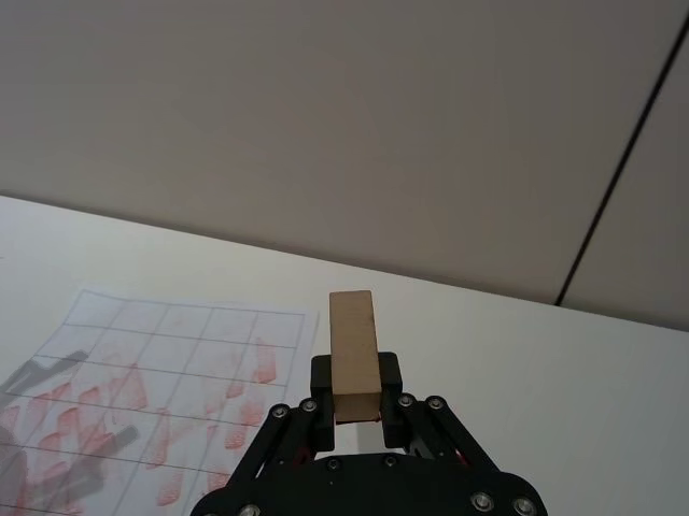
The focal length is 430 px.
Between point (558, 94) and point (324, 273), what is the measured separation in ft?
0.730

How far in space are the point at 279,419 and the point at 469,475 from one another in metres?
0.065

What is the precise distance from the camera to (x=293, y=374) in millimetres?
303

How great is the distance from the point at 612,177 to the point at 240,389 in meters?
0.286

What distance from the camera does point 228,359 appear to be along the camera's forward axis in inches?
12.27

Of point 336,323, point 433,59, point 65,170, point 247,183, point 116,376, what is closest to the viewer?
point 336,323

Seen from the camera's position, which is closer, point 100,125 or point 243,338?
point 243,338

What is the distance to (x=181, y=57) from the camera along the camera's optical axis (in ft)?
1.073

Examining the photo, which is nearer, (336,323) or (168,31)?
(336,323)

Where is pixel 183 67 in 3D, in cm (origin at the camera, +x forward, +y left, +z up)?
(33.2, 12.6, 15.1)

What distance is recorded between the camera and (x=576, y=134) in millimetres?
266

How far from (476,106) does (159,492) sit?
1.025 ft

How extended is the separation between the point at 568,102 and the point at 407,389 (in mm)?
211

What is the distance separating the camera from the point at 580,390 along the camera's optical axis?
11.30 inches

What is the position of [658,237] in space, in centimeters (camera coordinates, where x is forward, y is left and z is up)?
(28.6, -21.4, 1.5)

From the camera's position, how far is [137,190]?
0.431 m

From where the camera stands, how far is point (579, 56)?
0.241 metres

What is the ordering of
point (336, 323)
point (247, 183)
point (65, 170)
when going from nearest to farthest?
1. point (336, 323)
2. point (247, 183)
3. point (65, 170)

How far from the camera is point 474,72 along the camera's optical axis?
0.265 metres

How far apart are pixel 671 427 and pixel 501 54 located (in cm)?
25.9

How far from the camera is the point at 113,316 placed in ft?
1.106

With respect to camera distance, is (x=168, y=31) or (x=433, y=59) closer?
(x=433, y=59)

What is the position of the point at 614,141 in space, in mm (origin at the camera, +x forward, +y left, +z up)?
(261, -168, 73)
